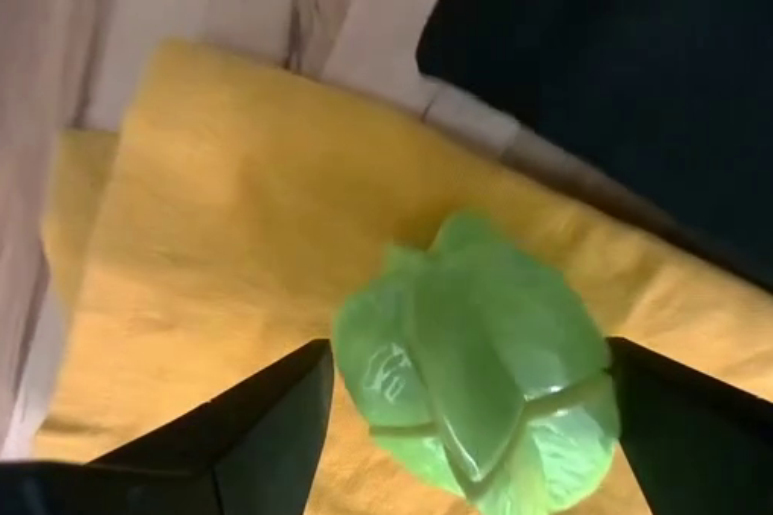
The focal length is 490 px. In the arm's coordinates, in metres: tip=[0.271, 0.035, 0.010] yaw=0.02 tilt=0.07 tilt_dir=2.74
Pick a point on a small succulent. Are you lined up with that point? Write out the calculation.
Small succulent: at (473, 354)
Spot straight below the gripper: (475, 357)
Offset right in the picture: about -0.001 m
Offset up in the picture: about 0.011 m
Picture right, in the arm's axes = (cos(yaw), sin(yaw)) = (cos(0.02), sin(0.02)) = (1.000, 0.020)
Picture up, in the arm's axes = (-sin(yaw), cos(yaw)) = (-0.020, 1.000)
Move = offset right * picture right + offset up * picture up = -0.001 * (1.000, 0.020) + 0.011 * (-0.020, 1.000) = (-0.001, 0.011) m
Target = tip + move = (0.271, 0.035) + (-0.001, 0.011) = (0.270, 0.046) m
Length of the move = sqrt((-0.001)^2 + 0.011^2) = 0.011 m
Lined up (within 0.02 m)? 0.011 < 0.02, so yes
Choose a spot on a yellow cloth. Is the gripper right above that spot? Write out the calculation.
Yellow cloth: at (274, 175)
Spot straight below the gripper: (475, 357)
Offset right in the picture: about -0.044 m
Offset up in the picture: about 0.039 m
Picture right, in the arm's axes = (cos(yaw), sin(yaw)) = (cos(0.02), sin(0.02)) = (1.000, 0.020)
Picture up, in the arm's axes = (-sin(yaw), cos(yaw)) = (-0.020, 1.000)
Move = offset right * picture right + offset up * picture up = -0.044 * (1.000, 0.020) + 0.039 * (-0.020, 1.000) = (-0.045, 0.038) m
Target = tip + move = (0.271, 0.035) + (-0.045, 0.038) = (0.226, 0.073) m
Length of the move = sqrt((-0.045)^2 + 0.038^2) = 0.059 m
Lined up (within 0.02 m)? 0.059 >= 0.02, so no
